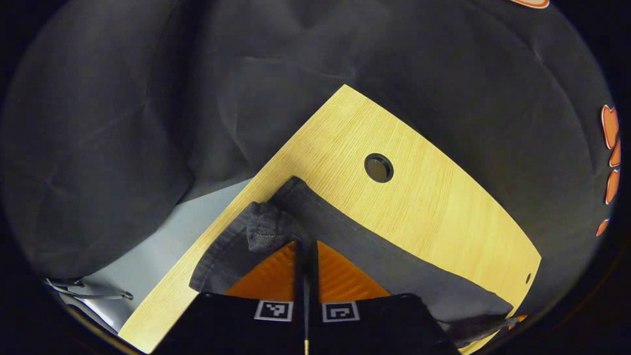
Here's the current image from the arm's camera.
Has the surface at (332, 311) got more than 5 inches of space between it and the camera?
Answer: No
what is distance of the surface at (484, 127) to the camera
Roughly is fine. Tell me briefly.
Answer: That's 11 inches.
Check whether the distance from the camera to the surface at (326, 290) is below 5 inches.
Answer: Yes
How far does the surface at (256, 305) lie from the point of view of this shot? Roughly is fine. Tell me briefly.
Answer: The surface at (256, 305) sits about 3 inches away.
The surface at (285, 273) and the surface at (326, 290): distance? Roughly is fine. Tell me briefly.
Answer: Around 1 inch, point to point.
